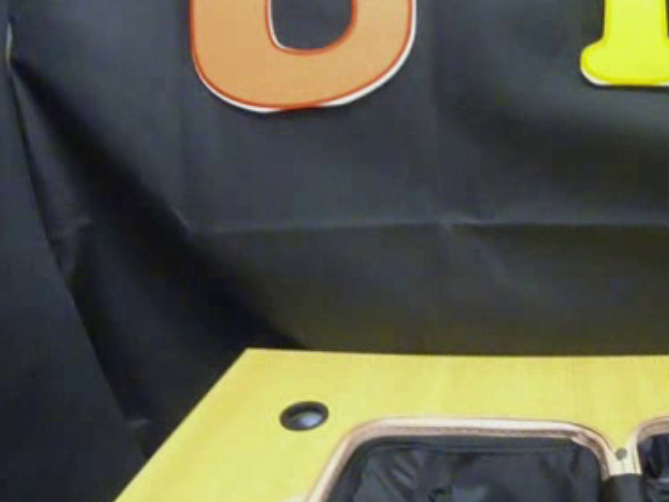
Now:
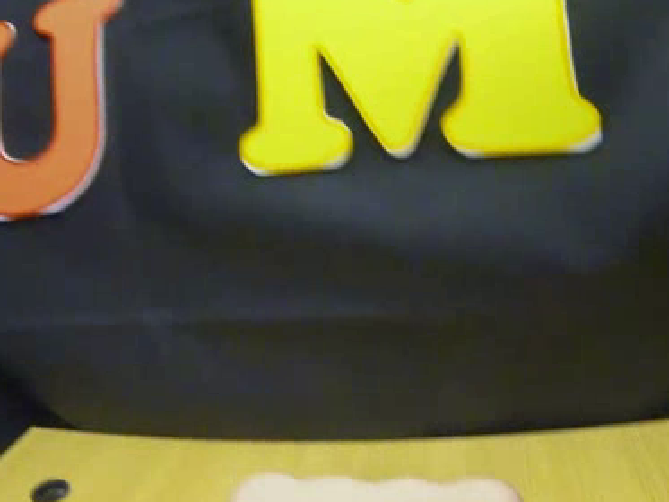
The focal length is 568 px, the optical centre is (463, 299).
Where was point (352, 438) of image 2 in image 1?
[635, 354]
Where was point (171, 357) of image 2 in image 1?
[463, 266]
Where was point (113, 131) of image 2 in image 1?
[426, 30]
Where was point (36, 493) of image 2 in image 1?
[285, 419]
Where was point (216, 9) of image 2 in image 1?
out of view
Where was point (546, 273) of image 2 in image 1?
out of view
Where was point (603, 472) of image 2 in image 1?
out of view
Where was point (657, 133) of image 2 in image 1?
out of view
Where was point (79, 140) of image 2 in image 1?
[383, 35]
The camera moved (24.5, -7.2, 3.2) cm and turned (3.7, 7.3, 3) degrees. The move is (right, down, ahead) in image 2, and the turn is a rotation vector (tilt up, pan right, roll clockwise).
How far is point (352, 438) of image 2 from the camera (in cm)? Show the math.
Match in image 1: (635, 354)
Lens distortion: too large to triangulate
Depth by eye ≈ 61.1 cm
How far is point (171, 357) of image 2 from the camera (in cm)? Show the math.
Match in image 1: (463, 266)
Lens distortion: too large to triangulate
Depth by eye ≈ 56.6 cm
